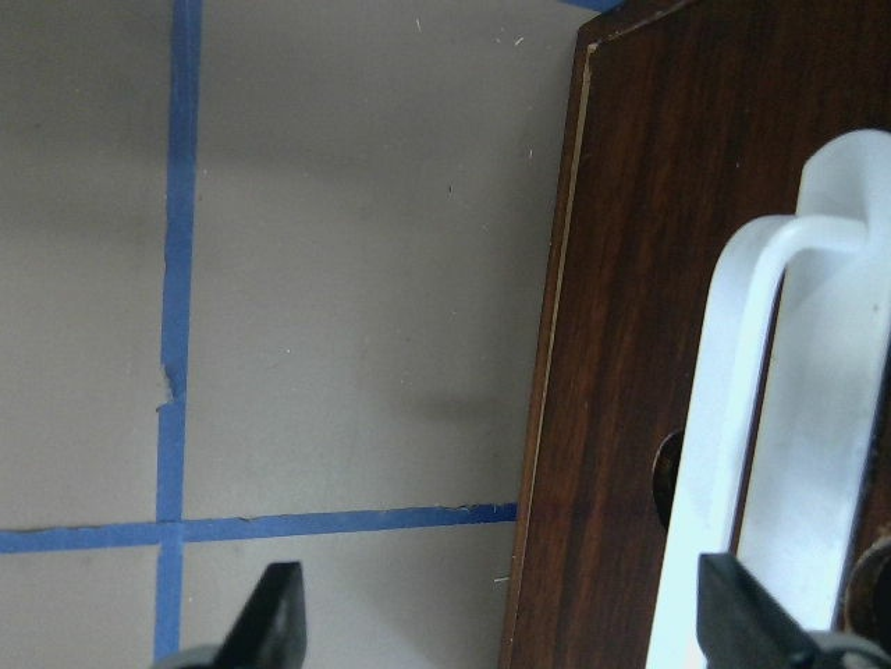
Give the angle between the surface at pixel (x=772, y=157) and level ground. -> around 90 deg
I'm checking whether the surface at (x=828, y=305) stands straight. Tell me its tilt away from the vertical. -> around 5 deg
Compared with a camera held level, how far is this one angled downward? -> around 68 deg
